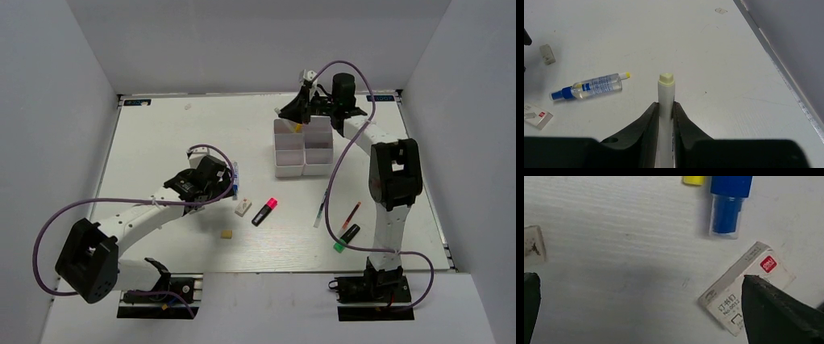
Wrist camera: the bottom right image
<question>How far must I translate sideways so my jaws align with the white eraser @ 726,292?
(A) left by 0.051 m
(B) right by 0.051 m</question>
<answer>B</answer>
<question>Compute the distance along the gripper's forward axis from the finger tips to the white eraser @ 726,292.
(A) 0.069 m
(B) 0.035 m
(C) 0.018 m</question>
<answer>B</answer>
